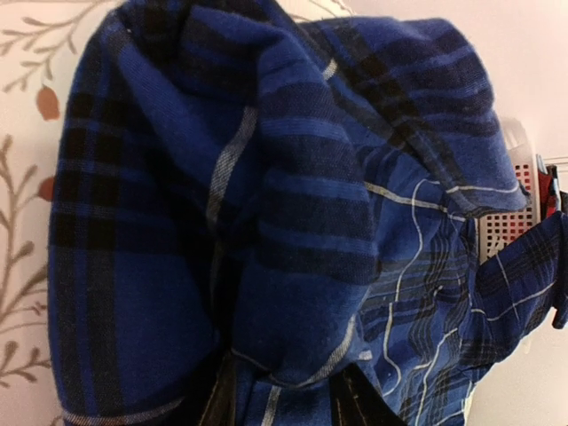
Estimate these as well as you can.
Tell me the distance between the point at (441, 335) and the point at (242, 43). I need it in inches. No need to be exact. -> around 10 in
Would you say the point at (440, 404) or the point at (287, 253) is farther from the camera? -> the point at (440, 404)
When you look at this photo, can you tell me which of the two, the point at (539, 176) or the point at (441, 335), is positioned farther away from the camera that took it? -> the point at (539, 176)
What depth does the camera see the point at (242, 43) at, in inches? No need to be exact. -> around 3 in
Camera distance of the point at (126, 239), in inches? No need to be exact. -> around 3 in
Distance of the point at (129, 197) from the lens, in inches? No need to be exact. -> around 3 in
In the actual world, the point at (287, 253) is how far from the point at (129, 197), in inches? No need to be exact. -> around 2 in
